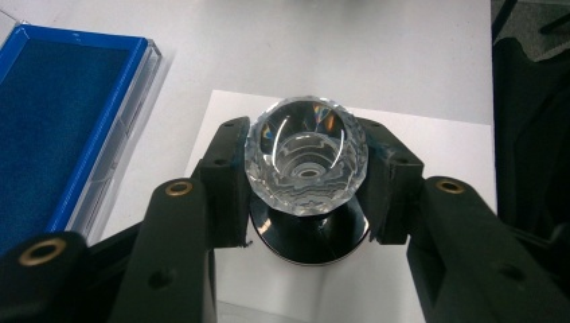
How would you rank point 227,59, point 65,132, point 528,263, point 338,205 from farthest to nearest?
point 227,59 → point 65,132 → point 338,205 → point 528,263

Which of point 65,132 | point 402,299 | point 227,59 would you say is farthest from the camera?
point 227,59

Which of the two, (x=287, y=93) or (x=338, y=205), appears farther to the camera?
(x=287, y=93)

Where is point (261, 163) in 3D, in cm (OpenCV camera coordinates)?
(-0.7, 0.1, 9.7)

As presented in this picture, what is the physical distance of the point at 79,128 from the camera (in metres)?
0.14

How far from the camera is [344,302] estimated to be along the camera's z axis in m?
0.12

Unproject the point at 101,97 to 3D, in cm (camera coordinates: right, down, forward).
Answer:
(-9.6, -3.3, 15.2)

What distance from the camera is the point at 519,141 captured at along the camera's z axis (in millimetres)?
183

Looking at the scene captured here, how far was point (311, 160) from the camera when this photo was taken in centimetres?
10.4

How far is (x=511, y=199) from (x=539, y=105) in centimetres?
8.2

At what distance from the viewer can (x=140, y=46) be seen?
16.0 centimetres

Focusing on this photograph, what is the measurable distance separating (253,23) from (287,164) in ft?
0.39

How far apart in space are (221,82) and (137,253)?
4.97 inches

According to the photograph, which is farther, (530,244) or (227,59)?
(227,59)

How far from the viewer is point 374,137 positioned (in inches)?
3.80

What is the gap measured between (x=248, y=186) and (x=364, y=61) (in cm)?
10.9

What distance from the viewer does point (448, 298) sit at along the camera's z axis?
61 mm

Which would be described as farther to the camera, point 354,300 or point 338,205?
point 354,300

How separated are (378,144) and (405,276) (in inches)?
2.59

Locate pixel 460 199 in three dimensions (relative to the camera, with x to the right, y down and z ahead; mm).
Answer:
(44, 10, 72)

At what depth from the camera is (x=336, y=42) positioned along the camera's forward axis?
6.67 inches

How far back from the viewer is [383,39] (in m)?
0.17

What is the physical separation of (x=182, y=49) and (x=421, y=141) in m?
0.15
